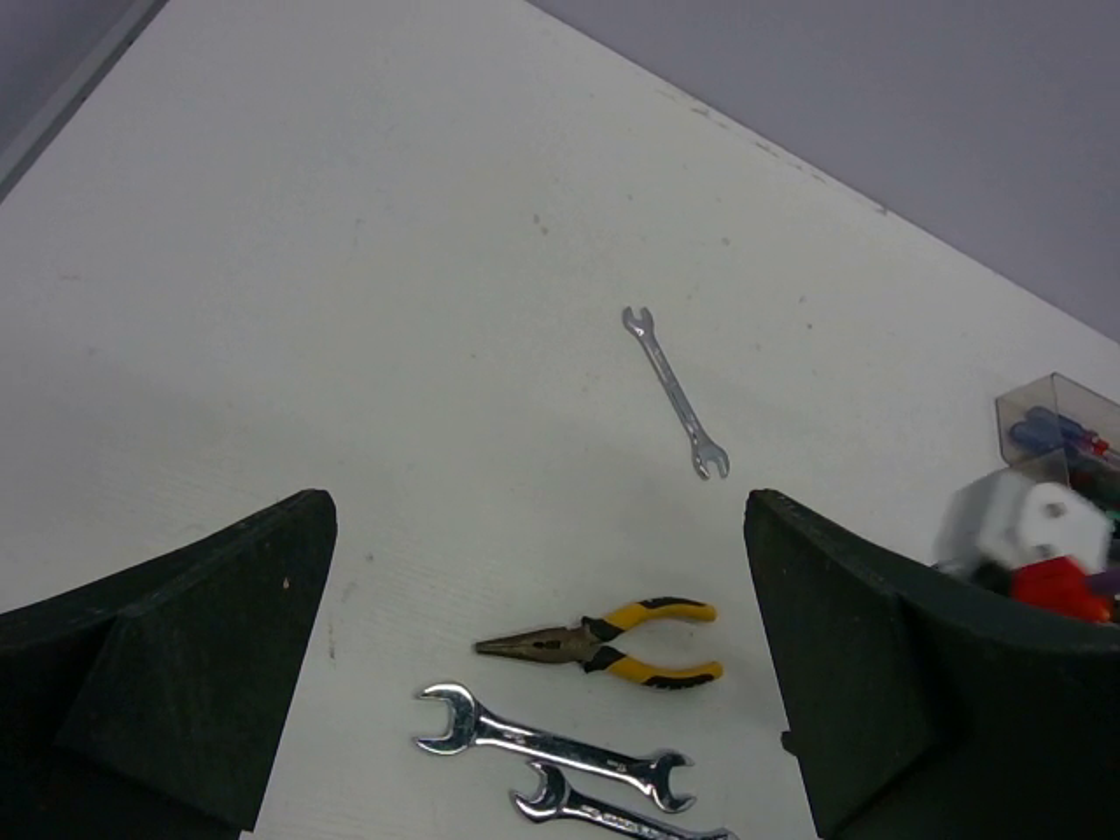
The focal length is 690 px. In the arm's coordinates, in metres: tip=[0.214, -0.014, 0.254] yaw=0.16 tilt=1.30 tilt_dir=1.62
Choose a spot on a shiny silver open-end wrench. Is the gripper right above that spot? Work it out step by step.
Shiny silver open-end wrench: at (553, 804)
Spot straight below the gripper: (375, 631)
Error right in the picture ≈ 0.108 m
Error up in the picture ≈ -0.091 m
Picture right, in the arm's axes = (cos(yaw), sin(yaw)) = (cos(0.16), sin(0.16)) = (0.987, 0.159)
Picture up, in the arm's axes = (-sin(yaw), cos(yaw)) = (-0.159, 0.987)
Move = error right · picture right + error up · picture up = 0.108 · (0.987, 0.159) + (-0.091) · (-0.159, 0.987) = (0.121, -0.073) m
Target = tip + move = (0.214, -0.014) + (0.121, -0.073) = (0.335, -0.087) m
Distance to move = √(0.121² + (-0.073)²) = 0.141 m
Lined up (within 0.02 m)? 0.141 ≥ 0.02, so no
